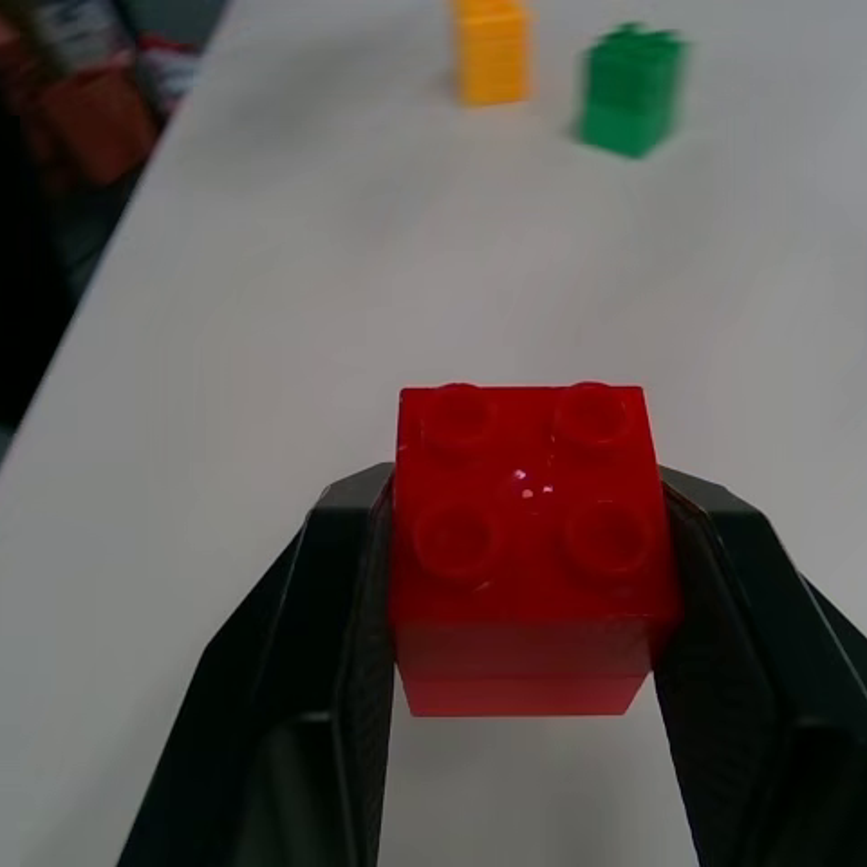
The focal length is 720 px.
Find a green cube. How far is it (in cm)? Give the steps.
Location: (633, 64)
Endpoints: (586, 84), (675, 96)
Span in pixels = √((675 - 586)² + (96 - 84)²) = 90 px
Physical span ≈ 3.7 cm
Depth = focal length · physical span / span in pixels = 720 · 3.7 / 90 = 29.6 cm
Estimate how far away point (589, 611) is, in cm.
7.5
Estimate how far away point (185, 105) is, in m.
0.35
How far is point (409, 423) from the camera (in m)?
0.09
